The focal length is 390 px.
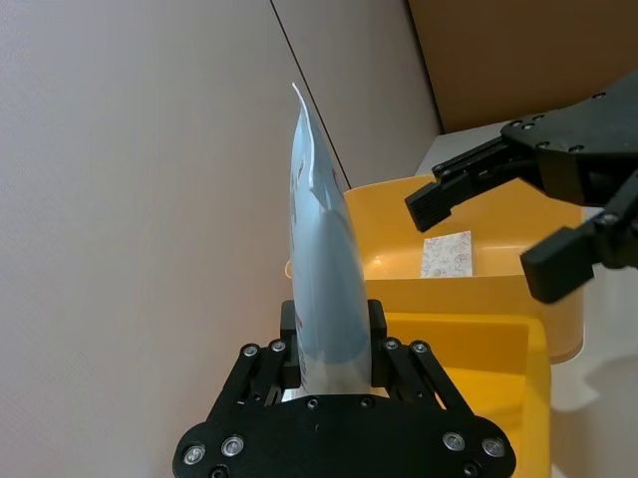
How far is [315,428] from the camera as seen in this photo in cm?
12.2

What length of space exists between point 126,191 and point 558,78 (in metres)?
0.82

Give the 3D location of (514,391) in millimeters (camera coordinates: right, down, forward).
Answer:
(177, 136, 350)

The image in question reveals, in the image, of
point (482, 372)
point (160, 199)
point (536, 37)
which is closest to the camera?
point (160, 199)

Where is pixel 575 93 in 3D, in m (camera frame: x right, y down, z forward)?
(0.509, -0.292, 0.767)

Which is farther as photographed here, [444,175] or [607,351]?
[607,351]

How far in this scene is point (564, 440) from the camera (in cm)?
30.1

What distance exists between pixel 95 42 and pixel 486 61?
2.478ft

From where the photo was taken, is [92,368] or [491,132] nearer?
[92,368]

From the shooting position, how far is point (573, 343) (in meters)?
0.34

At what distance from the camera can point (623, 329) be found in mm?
357

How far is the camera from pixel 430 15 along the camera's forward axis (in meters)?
0.80

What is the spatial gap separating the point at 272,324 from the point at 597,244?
371mm

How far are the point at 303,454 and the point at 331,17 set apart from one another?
610 mm

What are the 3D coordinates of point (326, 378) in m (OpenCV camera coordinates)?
(0.003, 0.052, 0.147)

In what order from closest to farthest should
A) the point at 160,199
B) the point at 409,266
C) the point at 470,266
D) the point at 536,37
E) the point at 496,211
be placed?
the point at 160,199
the point at 470,266
the point at 496,211
the point at 409,266
the point at 536,37

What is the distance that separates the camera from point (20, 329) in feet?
0.83

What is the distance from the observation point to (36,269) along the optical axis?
26.2cm

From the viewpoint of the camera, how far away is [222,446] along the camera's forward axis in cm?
11.6

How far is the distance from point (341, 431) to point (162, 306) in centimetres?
25.9

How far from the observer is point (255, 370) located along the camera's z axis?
150mm

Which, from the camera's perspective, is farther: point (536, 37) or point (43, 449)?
point (536, 37)

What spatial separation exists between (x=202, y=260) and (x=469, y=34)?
0.73 meters
